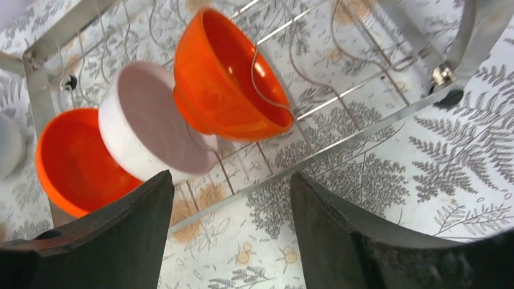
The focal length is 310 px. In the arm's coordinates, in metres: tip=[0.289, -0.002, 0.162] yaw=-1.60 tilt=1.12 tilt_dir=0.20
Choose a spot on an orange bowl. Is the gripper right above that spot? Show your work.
Orange bowl: at (221, 106)
Spot straight below the gripper: (305, 188)
Gap right in the picture ≈ -0.026 m
Gap up in the picture ≈ 0.050 m
Picture right, in the arm's axes = (cos(yaw), sin(yaw)) = (cos(-1.60), sin(-1.60)) = (-0.029, -1.000)
Picture up, in the arm's axes = (-sin(yaw), cos(yaw)) = (1.000, -0.029)
Move = gap right · picture right + gap up · picture up = -0.026 · (-0.029, -1.000) + 0.050 · (1.000, -0.029) = (0.051, 0.025) m
New position = tip + move = (0.289, -0.002) + (0.051, 0.025) = (0.340, 0.023) m
Distance to move = √(0.051² + 0.025²) = 0.057 m
Lined up (within 0.02 m)? 0.057 ≥ 0.02, so no
